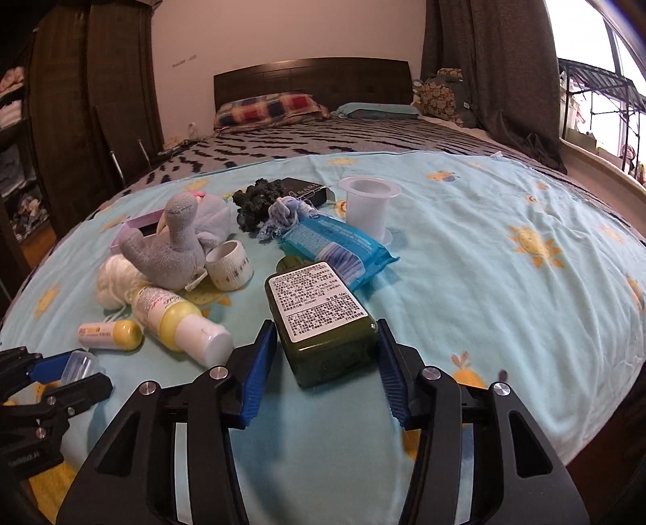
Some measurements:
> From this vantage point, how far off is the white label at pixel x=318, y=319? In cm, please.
10.4 cm.
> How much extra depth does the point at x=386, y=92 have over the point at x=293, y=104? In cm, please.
27.2 cm.
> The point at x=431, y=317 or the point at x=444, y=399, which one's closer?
The point at x=444, y=399.
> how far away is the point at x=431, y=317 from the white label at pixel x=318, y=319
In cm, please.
6.6 cm.
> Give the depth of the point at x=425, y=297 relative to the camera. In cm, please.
13.8 cm.
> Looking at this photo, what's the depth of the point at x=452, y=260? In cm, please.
16.2 cm.
